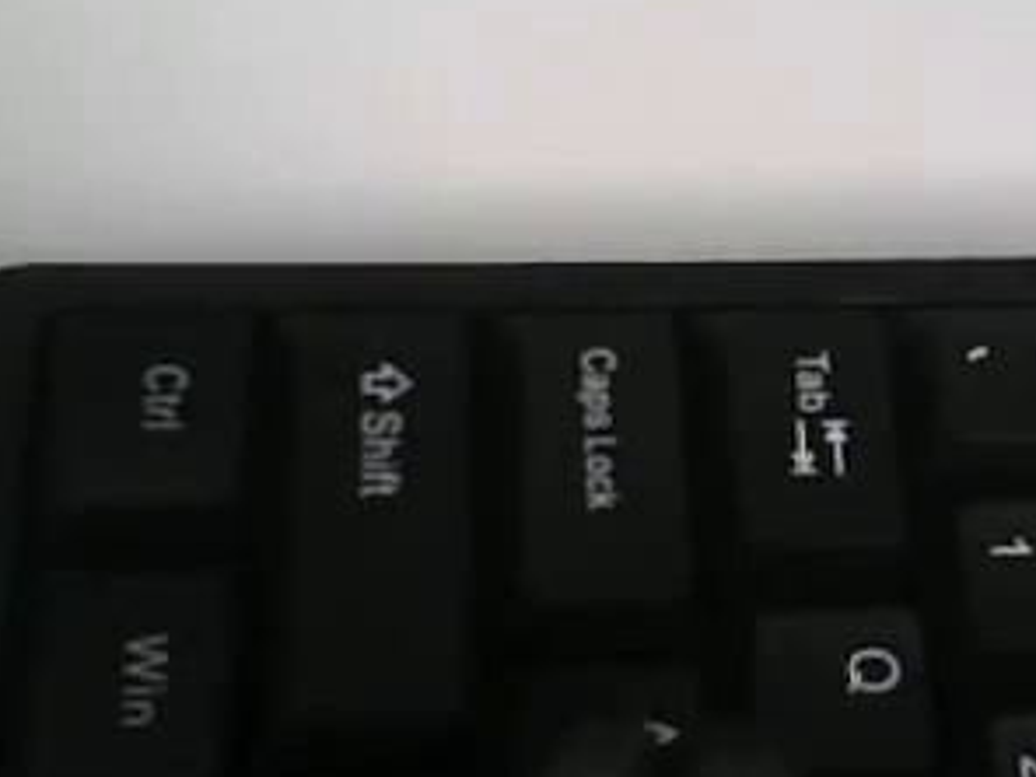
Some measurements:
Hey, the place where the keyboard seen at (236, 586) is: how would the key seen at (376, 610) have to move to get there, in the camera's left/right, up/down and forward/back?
1.2 cm to the left; 0.2 cm up; 0.1 cm forward
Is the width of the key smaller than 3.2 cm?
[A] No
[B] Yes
[B]
